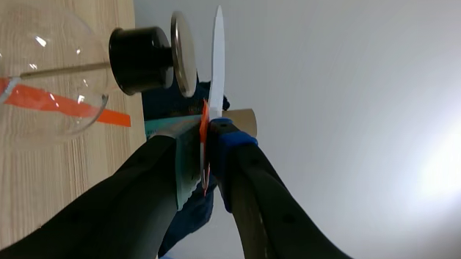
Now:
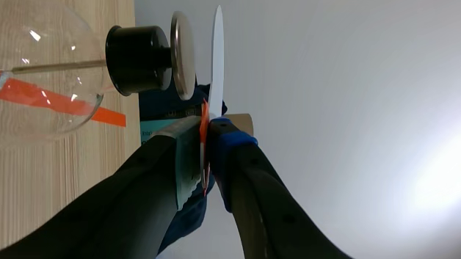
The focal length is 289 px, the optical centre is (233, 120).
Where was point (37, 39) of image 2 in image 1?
[43, 44]
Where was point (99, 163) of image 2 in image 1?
[107, 163]
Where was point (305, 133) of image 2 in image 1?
[308, 125]
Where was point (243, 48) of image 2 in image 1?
[243, 44]
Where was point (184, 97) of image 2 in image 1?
[187, 94]
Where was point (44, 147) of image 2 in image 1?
[53, 148]
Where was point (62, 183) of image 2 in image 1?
[72, 183]
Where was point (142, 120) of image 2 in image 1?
[146, 120]
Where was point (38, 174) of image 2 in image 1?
[49, 175]
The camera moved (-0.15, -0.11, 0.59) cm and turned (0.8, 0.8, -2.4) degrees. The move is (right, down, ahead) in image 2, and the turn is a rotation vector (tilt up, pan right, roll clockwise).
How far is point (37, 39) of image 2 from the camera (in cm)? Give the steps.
Match in image 1: (43, 44)
Lens distortion: small
Without the rotation = (43, 44) rotated by (-0.8, -0.8, 2.4) degrees = (41, 40)
Shift in x = 41 − 37 = 4 px, too small to triangulate
Depth by eye ≈ 26.1 cm
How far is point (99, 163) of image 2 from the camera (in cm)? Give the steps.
Match in image 1: (107, 163)
Lens distortion: small
Without the rotation = (107, 163) rotated by (-0.8, -0.8, 2.4) degrees = (100, 162)
Shift in x = 100 − 99 = 1 px, too small to triangulate
Depth by eye ≈ 35.3 cm
